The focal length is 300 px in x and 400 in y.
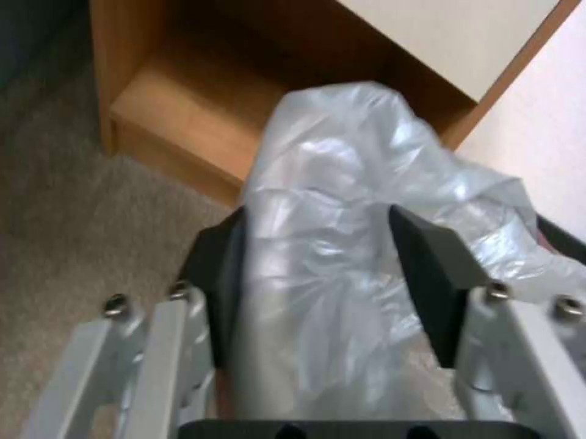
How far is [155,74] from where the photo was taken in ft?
1.38

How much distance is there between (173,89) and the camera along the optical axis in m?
0.42

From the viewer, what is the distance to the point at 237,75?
1.619ft

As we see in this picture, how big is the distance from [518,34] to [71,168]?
49.8 centimetres

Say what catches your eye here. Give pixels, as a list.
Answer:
- bag (330, 213)

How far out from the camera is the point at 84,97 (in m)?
0.43

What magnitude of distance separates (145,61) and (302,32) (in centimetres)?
27.9

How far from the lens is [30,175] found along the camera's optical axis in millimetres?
360

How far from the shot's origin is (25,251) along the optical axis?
326 millimetres

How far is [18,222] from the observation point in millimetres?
335

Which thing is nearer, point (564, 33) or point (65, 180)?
point (65, 180)

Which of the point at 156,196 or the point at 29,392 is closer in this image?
the point at 29,392

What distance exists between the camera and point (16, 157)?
362mm

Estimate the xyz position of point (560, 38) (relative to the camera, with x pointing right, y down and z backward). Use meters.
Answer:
(0.478, -0.243, -0.528)

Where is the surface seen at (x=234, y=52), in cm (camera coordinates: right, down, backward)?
(-10.3, -21.7, -51.6)

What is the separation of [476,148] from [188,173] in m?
0.62

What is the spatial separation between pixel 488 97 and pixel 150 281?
0.39m

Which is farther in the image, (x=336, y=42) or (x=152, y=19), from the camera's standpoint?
(x=336, y=42)
